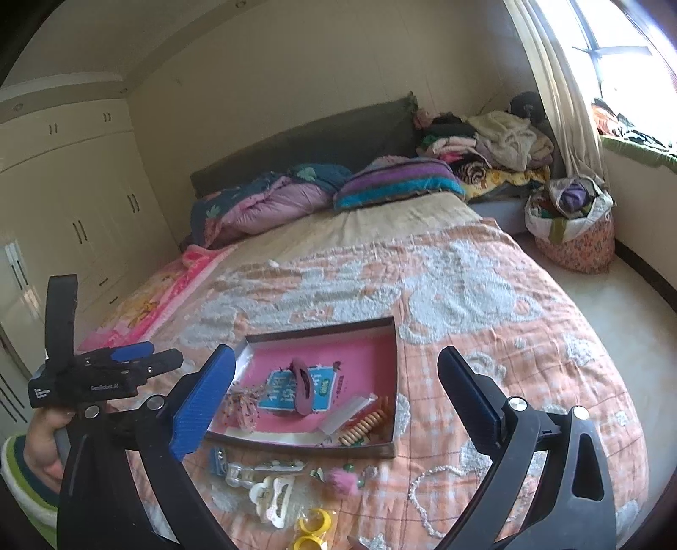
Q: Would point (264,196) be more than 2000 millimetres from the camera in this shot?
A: No
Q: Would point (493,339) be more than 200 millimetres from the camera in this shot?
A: Yes
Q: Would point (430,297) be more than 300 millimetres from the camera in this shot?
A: Yes
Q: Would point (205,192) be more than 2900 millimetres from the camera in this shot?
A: No
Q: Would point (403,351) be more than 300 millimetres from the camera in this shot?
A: Yes
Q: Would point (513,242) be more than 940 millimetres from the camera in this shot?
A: No
